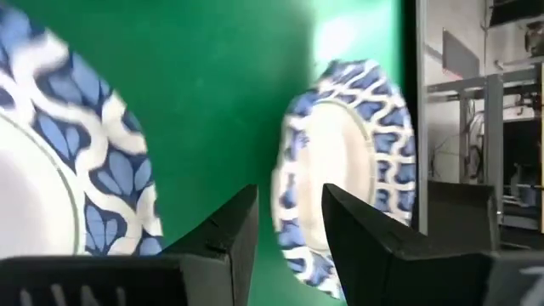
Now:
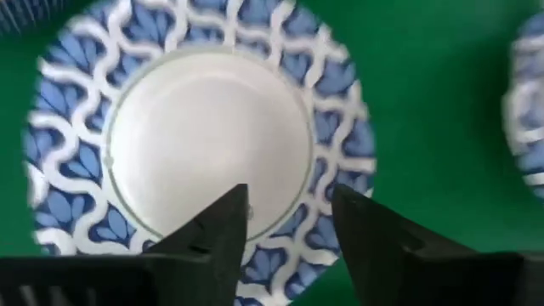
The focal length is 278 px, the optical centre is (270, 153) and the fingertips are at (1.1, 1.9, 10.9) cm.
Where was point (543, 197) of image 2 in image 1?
[295, 270]
